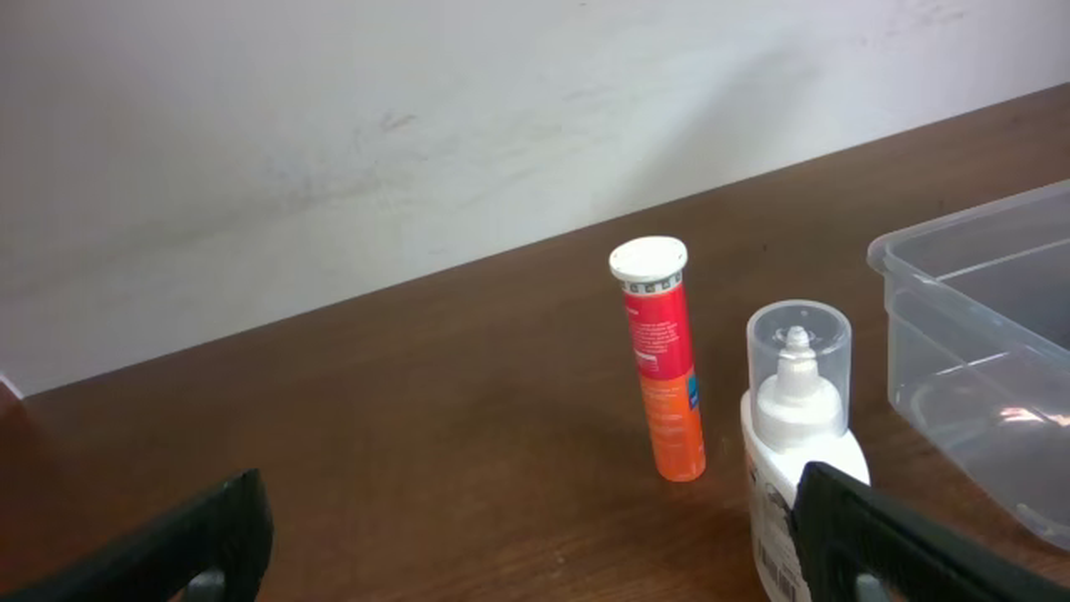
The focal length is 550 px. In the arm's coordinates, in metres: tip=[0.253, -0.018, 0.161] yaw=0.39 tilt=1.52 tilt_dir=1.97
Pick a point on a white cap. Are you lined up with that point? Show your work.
White cap: pixel (796, 328)
Going straight down, the gripper lands: below the picture
Error right in the picture ~ 0.076 m
Error up in the picture ~ 0.076 m
Picture right, in the arm's axes = (cos(yaw), sin(yaw)) = (cos(0.39), sin(0.39)) = (0.925, 0.380)
Picture up, in the arm's axes = (-sin(yaw), cos(yaw)) = (-0.380, 0.925)
Move = error right * picture right + error up * picture up = 0.076 * (0.925, 0.380) + 0.076 * (-0.380, 0.925) = (0.041, 0.099) m
New position = tip + move = (0.253, -0.018) + (0.041, 0.099) = (0.294, 0.081) m
Length of the move = sqrt(0.041**2 + 0.099**2) = 0.107 m
Lined up (within 0.02 m)? 0.107 >= 0.02, so no
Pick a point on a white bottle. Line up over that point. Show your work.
White bottle: pixel (793, 407)
Going straight down, the gripper lands: below the picture
Error right in the picture ~ 0.072 m
Error up in the picture ~ 0.073 m
Picture right, in the arm's axes = (cos(yaw), sin(yaw)) = (cos(0.39), sin(0.39)) = (0.925, 0.380)
Picture up, in the arm's axes = (-sin(yaw), cos(yaw)) = (-0.380, 0.925)
Move = error right * picture right + error up * picture up = 0.072 * (0.925, 0.380) + 0.073 * (-0.380, 0.925) = (0.039, 0.095) m
New position = tip + move = (0.253, -0.018) + (0.039, 0.095) = (0.292, 0.077) m
Length of the move = sqrt(0.039**2 + 0.095**2) = 0.103 m
Lined up already (within 0.02 m)? 0.103 >= 0.02, so no
